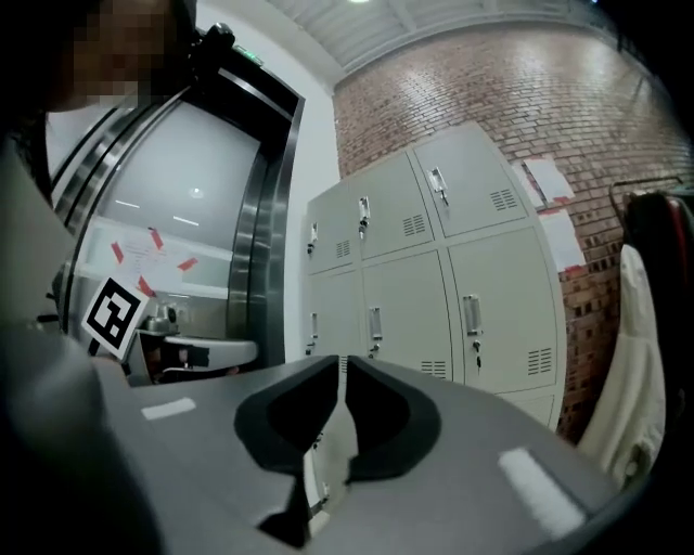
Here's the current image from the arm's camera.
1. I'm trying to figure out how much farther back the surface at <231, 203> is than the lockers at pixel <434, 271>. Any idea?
29.5 centimeters.
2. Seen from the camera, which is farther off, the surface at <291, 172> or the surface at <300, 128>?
The surface at <300, 128>.
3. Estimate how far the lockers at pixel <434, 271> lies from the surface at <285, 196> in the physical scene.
77.2 centimeters.
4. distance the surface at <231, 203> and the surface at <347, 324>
86.4 centimeters.
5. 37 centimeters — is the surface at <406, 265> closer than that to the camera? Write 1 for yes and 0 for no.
0
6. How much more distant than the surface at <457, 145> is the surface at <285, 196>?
33.7 centimeters.
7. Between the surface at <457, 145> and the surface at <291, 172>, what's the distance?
83.5 centimeters.
